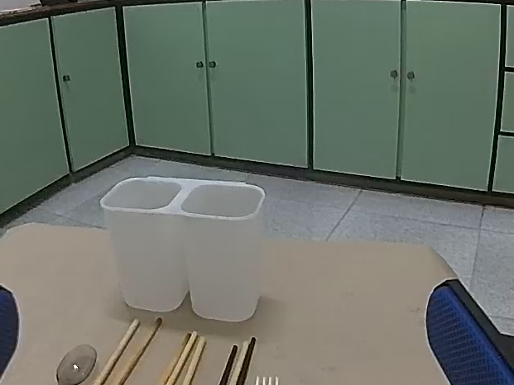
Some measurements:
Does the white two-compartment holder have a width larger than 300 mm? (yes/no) no
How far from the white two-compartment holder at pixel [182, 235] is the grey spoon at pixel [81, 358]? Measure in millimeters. 149
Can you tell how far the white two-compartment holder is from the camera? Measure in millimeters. 453
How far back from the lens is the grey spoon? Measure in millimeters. 420
